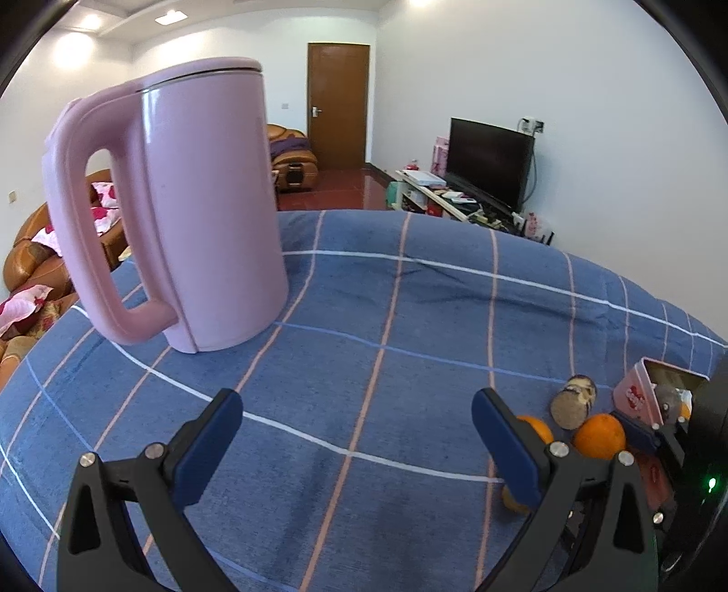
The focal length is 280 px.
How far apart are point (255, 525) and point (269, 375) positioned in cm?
10.7

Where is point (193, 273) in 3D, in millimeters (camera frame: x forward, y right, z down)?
(166, -111, -26)

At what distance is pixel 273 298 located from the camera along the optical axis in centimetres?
23.5

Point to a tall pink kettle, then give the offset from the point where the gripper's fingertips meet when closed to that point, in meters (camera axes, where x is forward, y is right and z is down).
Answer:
(182, 219), offset (0.011, -0.107, -0.092)

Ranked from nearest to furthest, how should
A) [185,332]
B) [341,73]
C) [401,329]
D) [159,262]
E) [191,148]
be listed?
[191,148]
[159,262]
[185,332]
[401,329]
[341,73]

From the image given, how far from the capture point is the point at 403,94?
2365 mm

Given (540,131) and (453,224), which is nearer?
(453,224)

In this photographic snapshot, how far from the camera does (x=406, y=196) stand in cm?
206.4

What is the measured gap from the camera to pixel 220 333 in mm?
203

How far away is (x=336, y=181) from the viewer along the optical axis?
3.312 metres

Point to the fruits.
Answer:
(599,435)

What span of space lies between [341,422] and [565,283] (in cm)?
24.4

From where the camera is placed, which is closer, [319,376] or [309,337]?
[319,376]

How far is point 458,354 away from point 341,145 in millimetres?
4155

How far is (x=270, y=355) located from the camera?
0.207 m

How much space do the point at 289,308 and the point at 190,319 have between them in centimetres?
9.4

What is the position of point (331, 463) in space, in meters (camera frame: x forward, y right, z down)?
(0.145, -0.014, 0.088)

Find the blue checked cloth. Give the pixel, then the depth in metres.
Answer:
(387,319), 0.238 metres

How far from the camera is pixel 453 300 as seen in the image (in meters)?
0.240

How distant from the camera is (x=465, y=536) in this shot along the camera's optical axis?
0.357 ft
